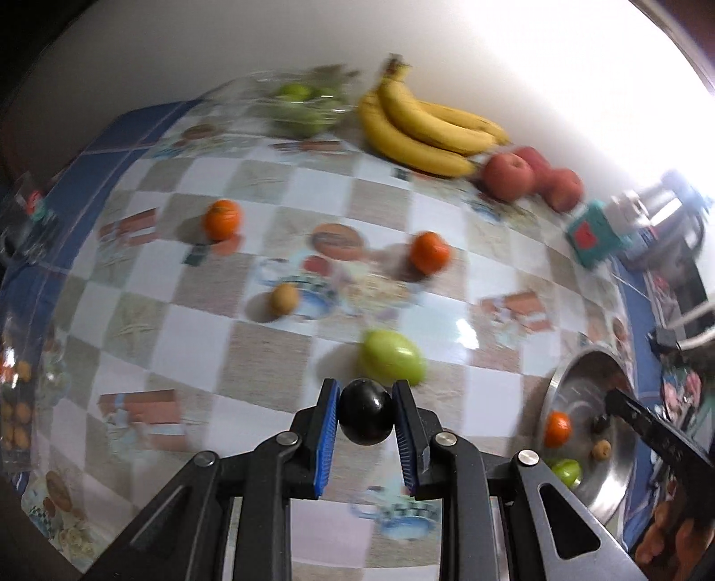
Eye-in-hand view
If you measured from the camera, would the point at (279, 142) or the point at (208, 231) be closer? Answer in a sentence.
Comparing the point at (279, 142) with the point at (208, 231), the nearer to the camera is the point at (208, 231).
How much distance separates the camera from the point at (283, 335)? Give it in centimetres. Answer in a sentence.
The point at (283, 335) has a depth from the camera of 20.7 centimeters.
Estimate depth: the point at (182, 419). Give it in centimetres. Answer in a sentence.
The point at (182, 419) appears at a camera distance of 16.6 centimeters.
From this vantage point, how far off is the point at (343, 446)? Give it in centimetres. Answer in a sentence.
The distance between the lens and the point at (343, 446) is 18.5 centimeters.
